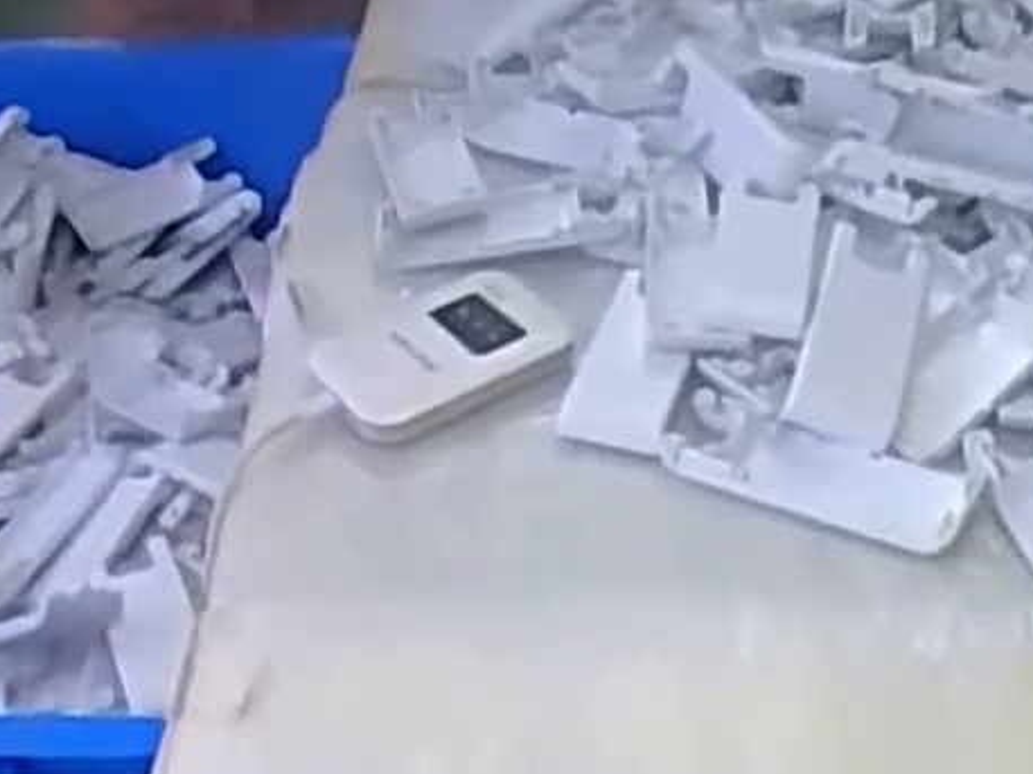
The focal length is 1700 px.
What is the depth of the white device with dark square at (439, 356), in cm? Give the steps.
Edge pixels: (341, 408), (545, 302)
Actual span ≈ 8.7 cm
Apparent span = √((545 - 341)² + (408 - 302)²) = 230 px
Depth = focal length · actual span / apparent span = 1700 · 8.7 / 230 = 64.3 cm
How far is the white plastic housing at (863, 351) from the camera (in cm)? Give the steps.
Edge pixels: (892, 243), (836, 441)
Actual span ≈ 7.5 cm
Apparent span = √((892 - 836)² + (441 - 243)²) = 206 px
Depth = focal length · actual span / apparent span = 1700 · 7.5 / 206 = 61.9 cm
